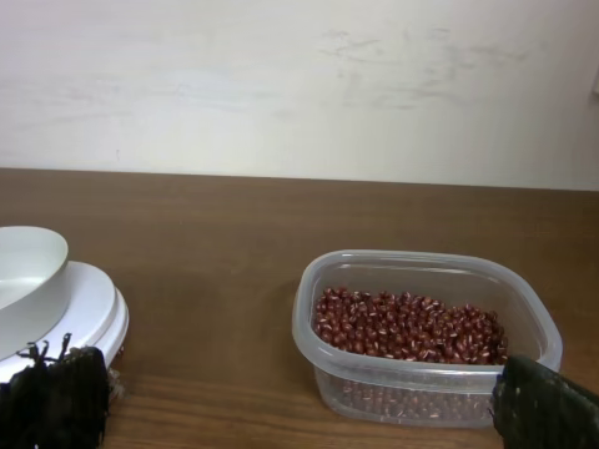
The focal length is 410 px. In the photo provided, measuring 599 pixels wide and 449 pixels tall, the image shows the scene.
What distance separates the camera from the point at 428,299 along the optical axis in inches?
12.27

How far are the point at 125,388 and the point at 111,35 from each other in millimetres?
478

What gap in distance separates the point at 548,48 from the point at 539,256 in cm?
26.9

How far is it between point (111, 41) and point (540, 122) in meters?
0.602

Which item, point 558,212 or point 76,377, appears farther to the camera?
point 558,212

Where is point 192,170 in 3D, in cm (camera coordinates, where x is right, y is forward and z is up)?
(-16.8, 64.2, 8.6)

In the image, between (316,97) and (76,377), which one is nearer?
(76,377)

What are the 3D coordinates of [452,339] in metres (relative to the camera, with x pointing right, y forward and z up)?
(0.105, 0.275, -0.079)

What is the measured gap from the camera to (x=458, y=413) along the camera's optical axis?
0.815ft

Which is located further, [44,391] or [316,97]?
[316,97]

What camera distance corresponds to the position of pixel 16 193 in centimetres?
58.7

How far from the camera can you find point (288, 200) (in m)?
0.567

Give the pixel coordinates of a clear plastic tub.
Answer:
(429,393)

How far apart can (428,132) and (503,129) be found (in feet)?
0.335

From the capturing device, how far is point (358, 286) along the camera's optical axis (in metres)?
0.319

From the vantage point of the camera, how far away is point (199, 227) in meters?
0.501

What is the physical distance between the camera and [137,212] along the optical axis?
1.754ft

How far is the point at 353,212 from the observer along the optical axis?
53.2cm
